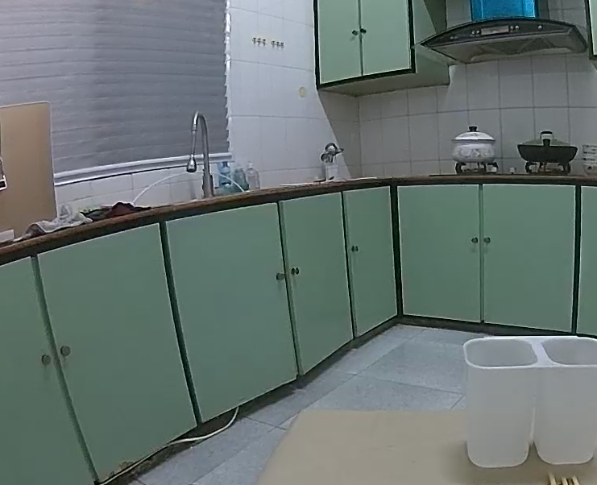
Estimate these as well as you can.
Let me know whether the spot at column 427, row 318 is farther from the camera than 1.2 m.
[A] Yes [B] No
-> [A]
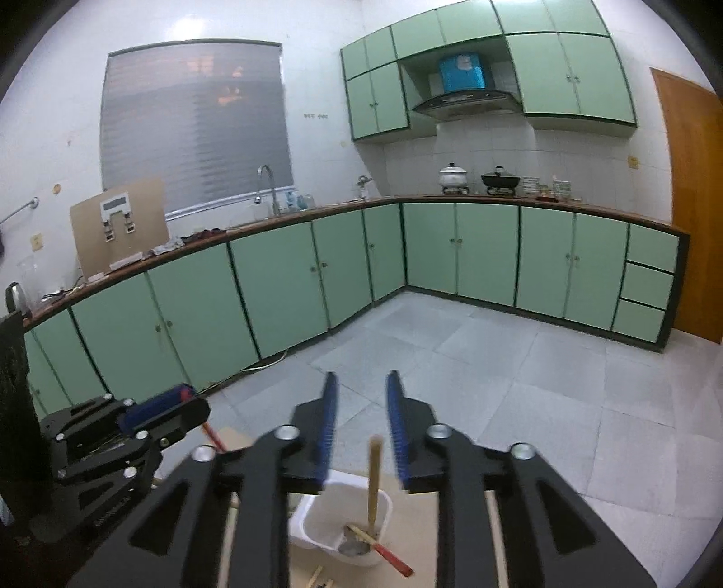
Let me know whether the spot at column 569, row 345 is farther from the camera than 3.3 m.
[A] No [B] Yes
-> [A]
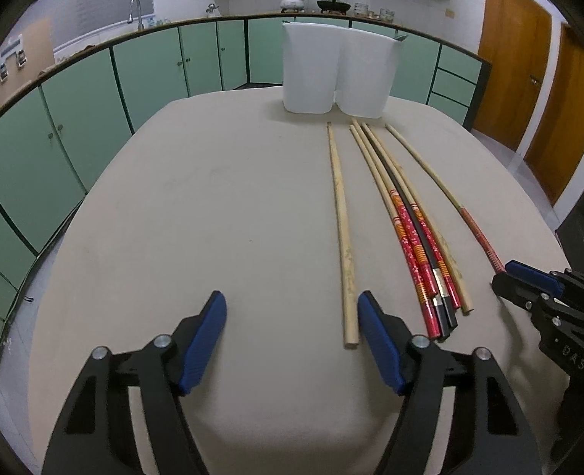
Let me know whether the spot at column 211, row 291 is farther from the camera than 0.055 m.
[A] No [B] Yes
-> [B]
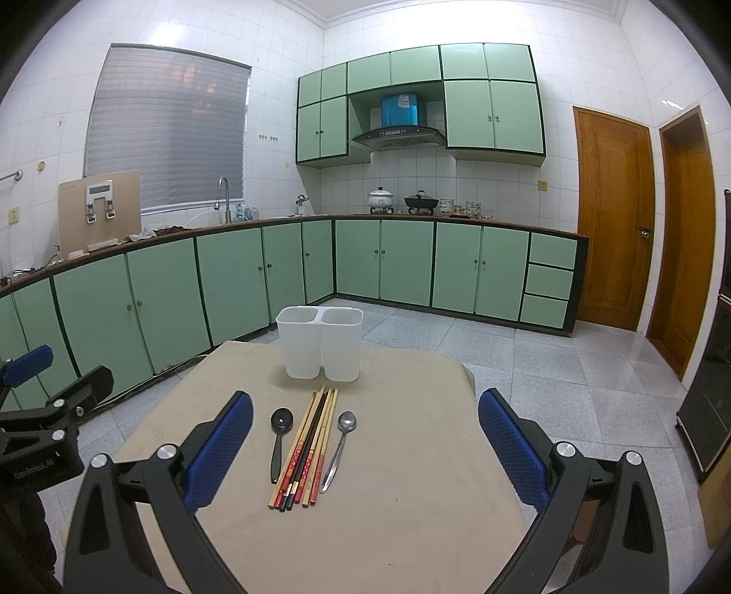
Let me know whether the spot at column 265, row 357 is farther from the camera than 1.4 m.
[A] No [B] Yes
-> [A]
